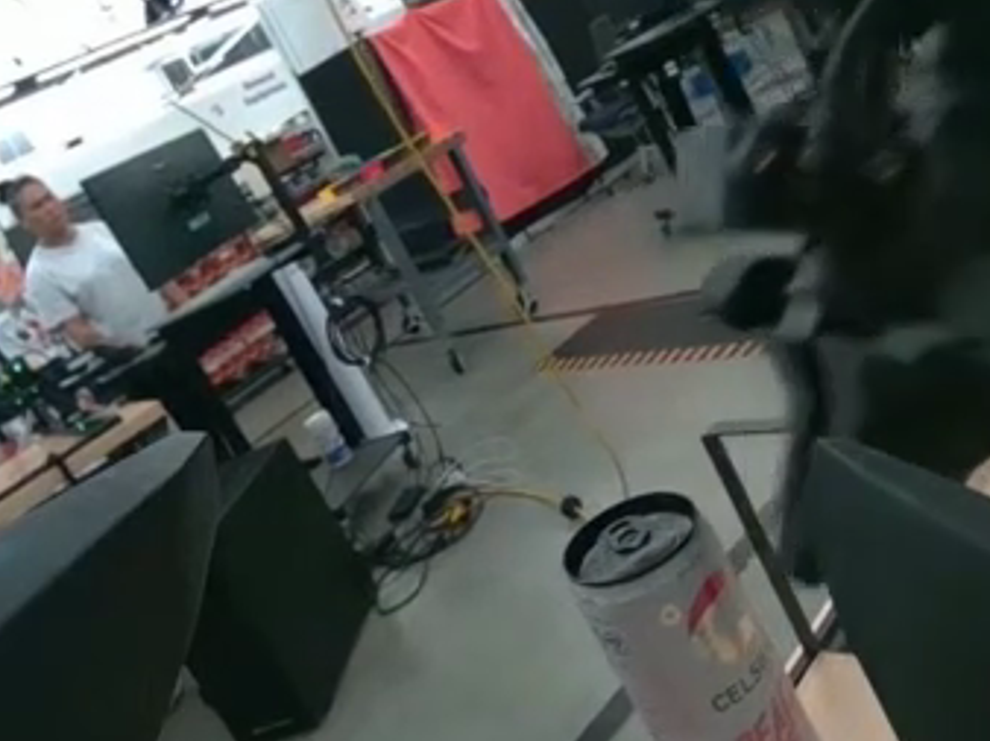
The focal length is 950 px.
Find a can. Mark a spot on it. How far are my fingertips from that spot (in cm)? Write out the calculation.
Where the fingertips would meet: pixel (515, 476), depth ~ 11.0 cm
Can: pixel (663, 604), depth ~ 32.7 cm
Ahead = object depth - fingertip depth = 32.7 - 11.0 = 21.7 cm
Right of the fingertips ~ 7.1 cm
Down from the fingertips ~ 8.3 cm
Total distance = sqrt(ahead**2 + right**2 + down**2) = sqrt(21.7**2 + 7.1**2 + 8.3**2) = 24.3 cm
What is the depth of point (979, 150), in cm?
26.4
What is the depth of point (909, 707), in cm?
8.7
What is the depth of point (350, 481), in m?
3.598
